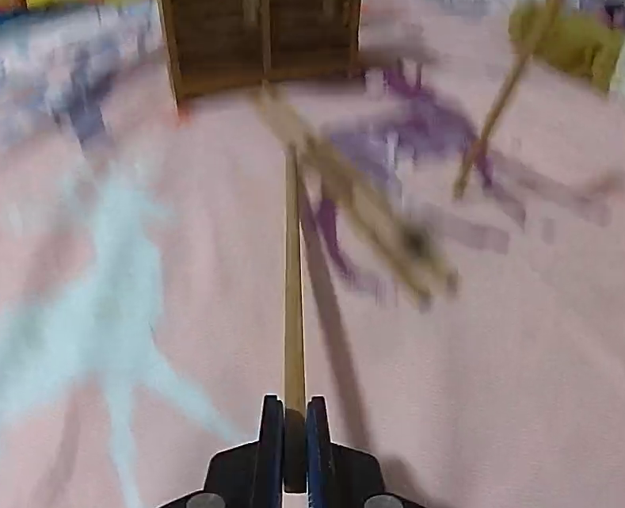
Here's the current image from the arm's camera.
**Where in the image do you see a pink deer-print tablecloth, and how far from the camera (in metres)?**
x=569, y=384, 0.175 metres

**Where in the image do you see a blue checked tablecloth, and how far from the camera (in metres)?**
This photo doesn't show any blue checked tablecloth.

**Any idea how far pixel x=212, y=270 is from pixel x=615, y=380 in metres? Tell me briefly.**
Close to 0.186 metres.

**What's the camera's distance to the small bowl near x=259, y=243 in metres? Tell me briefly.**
I don't see a small bowl.

